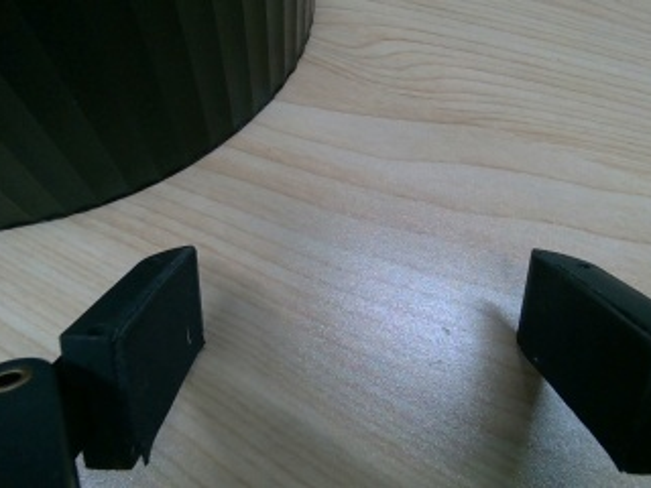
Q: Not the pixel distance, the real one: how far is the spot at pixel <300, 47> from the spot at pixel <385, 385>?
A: 4 inches
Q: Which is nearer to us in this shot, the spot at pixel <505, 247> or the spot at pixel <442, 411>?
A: the spot at pixel <442, 411>
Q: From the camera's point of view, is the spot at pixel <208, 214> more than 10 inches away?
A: no
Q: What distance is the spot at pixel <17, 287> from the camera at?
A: 4 inches
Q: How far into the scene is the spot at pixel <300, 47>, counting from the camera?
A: 6 inches
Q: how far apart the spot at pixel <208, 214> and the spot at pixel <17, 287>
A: 2 inches
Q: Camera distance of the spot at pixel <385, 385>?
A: 4 inches
